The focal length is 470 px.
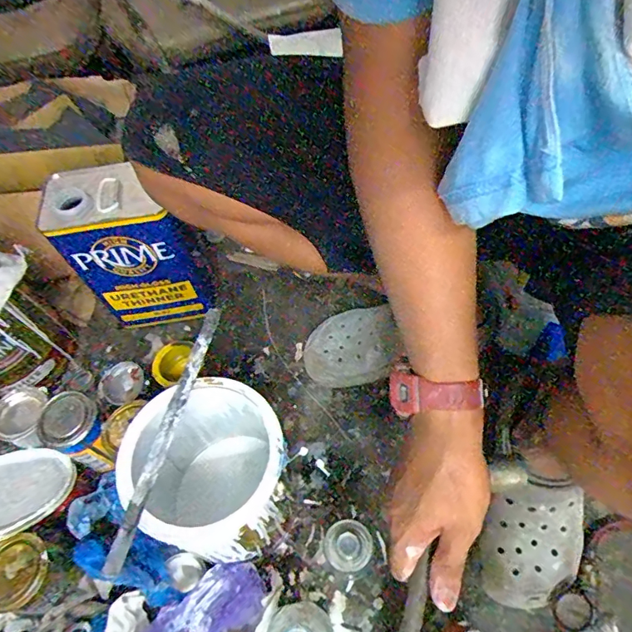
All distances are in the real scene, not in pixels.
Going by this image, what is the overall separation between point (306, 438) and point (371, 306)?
224 mm

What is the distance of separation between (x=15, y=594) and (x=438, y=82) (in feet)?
1.956

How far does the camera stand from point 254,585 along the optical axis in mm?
533

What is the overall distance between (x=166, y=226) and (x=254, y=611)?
0.469m

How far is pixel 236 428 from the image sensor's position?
64.4cm

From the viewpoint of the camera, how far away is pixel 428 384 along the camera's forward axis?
0.360 metres

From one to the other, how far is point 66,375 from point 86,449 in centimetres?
17.6

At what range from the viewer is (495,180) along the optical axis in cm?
25.0

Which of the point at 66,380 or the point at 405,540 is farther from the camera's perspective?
the point at 66,380

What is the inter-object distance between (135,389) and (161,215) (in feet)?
0.799

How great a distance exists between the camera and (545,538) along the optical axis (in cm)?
54.7

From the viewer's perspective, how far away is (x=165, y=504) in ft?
1.969

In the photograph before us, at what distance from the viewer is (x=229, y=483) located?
2.050 feet

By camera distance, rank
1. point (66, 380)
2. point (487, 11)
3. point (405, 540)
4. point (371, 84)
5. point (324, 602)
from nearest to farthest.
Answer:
point (487, 11)
point (371, 84)
point (405, 540)
point (324, 602)
point (66, 380)

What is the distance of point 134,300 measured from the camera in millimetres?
718

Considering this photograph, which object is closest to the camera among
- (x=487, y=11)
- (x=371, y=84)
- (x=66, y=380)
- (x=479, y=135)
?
(x=487, y=11)

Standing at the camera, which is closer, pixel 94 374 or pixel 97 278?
pixel 97 278

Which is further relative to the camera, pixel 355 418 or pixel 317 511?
pixel 355 418

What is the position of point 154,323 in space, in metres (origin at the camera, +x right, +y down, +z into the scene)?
(-0.269, 0.012, 0.780)

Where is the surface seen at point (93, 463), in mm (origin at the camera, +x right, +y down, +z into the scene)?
(-297, 197, 626)

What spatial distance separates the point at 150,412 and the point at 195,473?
0.189 metres

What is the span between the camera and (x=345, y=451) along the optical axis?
662mm

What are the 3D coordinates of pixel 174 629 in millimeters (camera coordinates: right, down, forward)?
(-158, 348, 522)
